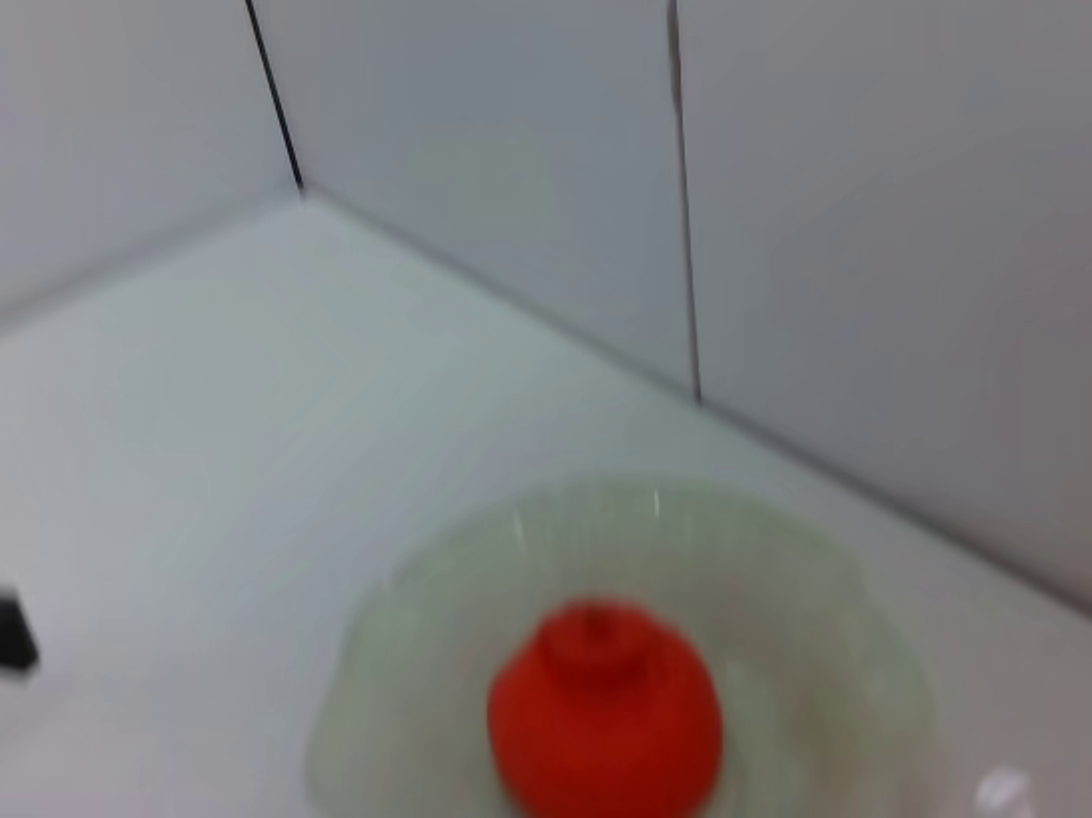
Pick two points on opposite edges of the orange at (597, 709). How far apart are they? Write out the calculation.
Physical size: about 8.5 cm
Edges: (488, 709), (719, 709)
Size in pixels = 719 - 488 = 231 px
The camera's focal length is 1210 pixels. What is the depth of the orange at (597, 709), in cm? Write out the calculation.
Distance from the camera = focal length * physical size / size in pixels = 1210 * 8.5 / 231 = 44.5 cm
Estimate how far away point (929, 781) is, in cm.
44.7
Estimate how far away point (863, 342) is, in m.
0.526
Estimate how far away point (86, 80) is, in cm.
77.6
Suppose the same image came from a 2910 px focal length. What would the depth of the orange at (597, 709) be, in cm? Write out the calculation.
Distance from the camera = focal length * physical size / size in pixels = 2910 * 8.5 / 231 = 107.1 cm
